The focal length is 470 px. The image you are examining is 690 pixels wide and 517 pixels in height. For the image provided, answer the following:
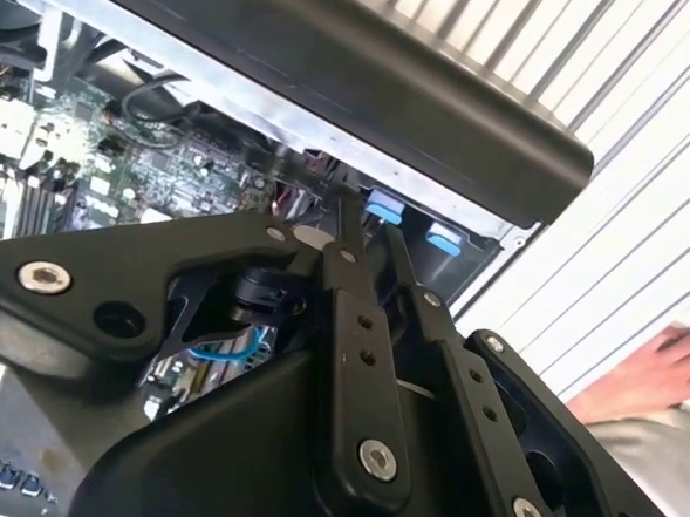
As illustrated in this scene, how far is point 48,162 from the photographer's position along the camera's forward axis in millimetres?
351

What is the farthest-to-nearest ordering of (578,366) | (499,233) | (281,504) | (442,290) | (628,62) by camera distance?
(578,366)
(628,62)
(442,290)
(499,233)
(281,504)

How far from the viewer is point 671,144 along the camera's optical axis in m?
0.33

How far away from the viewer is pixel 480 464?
7.3cm

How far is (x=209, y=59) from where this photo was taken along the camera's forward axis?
0.16 m

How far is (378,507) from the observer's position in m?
0.06

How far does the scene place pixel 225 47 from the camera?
6.19 inches

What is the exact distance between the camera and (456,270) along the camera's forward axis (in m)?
0.24

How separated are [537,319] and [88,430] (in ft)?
1.39

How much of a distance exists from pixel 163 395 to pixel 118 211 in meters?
0.20

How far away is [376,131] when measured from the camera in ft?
0.56

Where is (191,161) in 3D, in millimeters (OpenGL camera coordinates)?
(-114, 72, -343)

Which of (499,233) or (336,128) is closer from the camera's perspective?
(336,128)

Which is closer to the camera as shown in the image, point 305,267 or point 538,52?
point 305,267

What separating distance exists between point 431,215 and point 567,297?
0.27 meters

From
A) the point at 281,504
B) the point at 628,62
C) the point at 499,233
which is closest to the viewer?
the point at 281,504

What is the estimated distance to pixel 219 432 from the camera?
0.07 metres

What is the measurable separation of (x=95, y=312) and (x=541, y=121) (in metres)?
0.17

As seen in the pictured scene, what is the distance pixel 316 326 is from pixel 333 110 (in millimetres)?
96

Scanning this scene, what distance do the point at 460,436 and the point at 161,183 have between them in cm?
33.1

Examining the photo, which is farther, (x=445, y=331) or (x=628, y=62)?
(x=628, y=62)

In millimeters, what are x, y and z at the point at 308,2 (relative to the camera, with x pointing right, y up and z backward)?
(-12, 84, -151)

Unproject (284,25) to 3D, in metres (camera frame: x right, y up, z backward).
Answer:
(-0.020, 0.078, -0.152)
